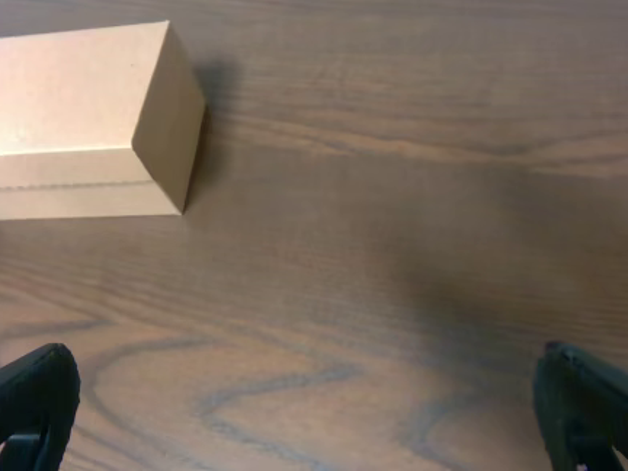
Query: How far should I advance the hand so its fingertips are level with the box @ x=54, y=134?
a. 14.5 centimetres b. 25.2 centimetres
Result: b. 25.2 centimetres
Query: Does the end effector need a leftward or rightward shift to align with the box @ x=54, y=134?
a. left b. right
Result: a. left
